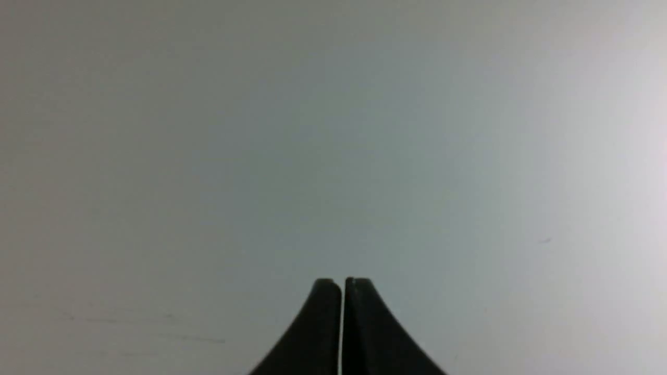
- distance from camera to the point at 602,76? Tell me briefly.
- About 37.6 cm.
- What's the z-distance of the point at 566,50 from the camera? Tell me briefly.
- About 37.7 cm from the camera.
- In three-dimensional space, how far apart are the point at 602,76 and the point at 467,84? Tell me briefly.
- 10.8 cm or so.
- What's the z-distance of the point at 284,80 from the camera? Tell me briefly.
- 36.7 cm from the camera.
- Please estimate how far the point at 521,229 lies from the point at 284,80. Tell me briefly.
- Straight line: 21.7 cm.
